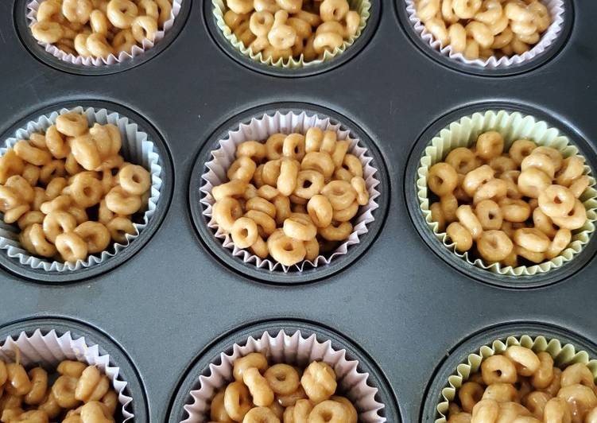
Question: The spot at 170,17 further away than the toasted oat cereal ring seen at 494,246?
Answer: yes

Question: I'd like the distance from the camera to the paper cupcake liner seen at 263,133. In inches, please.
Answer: 13.7 inches

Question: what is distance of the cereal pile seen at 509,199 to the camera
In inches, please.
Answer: 13.0 inches

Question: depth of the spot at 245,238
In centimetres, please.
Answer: 31.0 centimetres

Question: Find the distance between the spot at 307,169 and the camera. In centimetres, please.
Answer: 33.0 centimetres

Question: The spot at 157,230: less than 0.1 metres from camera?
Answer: no

